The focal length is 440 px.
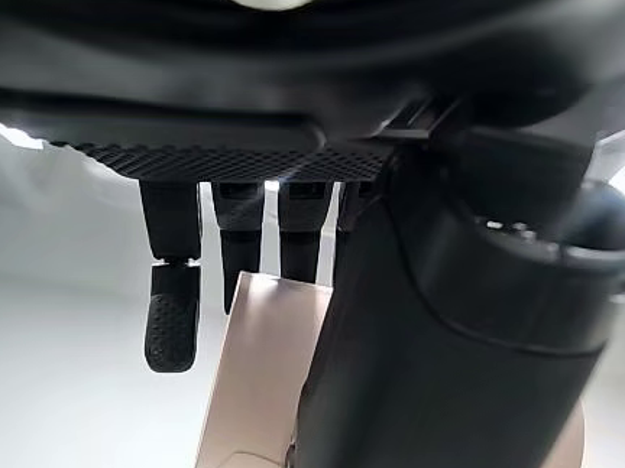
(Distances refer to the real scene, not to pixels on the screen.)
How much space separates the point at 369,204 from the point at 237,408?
0.285ft

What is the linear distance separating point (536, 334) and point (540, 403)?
1.4 cm

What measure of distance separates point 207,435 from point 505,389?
0.094m

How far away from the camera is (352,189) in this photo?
14.1 centimetres

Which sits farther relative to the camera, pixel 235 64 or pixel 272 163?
pixel 272 163

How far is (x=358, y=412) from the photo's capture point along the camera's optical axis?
3.31 inches

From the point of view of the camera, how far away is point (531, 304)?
6.8 cm

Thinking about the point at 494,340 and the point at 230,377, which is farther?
the point at 230,377

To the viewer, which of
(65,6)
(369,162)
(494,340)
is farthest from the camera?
(369,162)

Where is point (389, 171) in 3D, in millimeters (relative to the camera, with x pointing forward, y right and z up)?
(77, 13, 11)

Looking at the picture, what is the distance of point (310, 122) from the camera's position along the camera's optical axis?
65 millimetres

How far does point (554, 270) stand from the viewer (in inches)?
2.57

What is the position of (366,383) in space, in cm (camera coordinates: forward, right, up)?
(8.2, 1.0, -2.8)

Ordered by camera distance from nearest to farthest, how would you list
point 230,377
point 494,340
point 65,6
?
point 65,6
point 494,340
point 230,377

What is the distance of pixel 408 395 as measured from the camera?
0.079 meters

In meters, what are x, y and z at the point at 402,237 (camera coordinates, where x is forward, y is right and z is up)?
(0.074, 0.015, -0.001)

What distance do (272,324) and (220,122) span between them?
9.2 centimetres

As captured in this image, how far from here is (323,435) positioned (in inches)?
3.61

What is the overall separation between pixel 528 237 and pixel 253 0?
0.049 metres

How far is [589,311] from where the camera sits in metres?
0.068

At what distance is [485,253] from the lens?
6.7 centimetres

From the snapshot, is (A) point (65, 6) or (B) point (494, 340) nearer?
(A) point (65, 6)
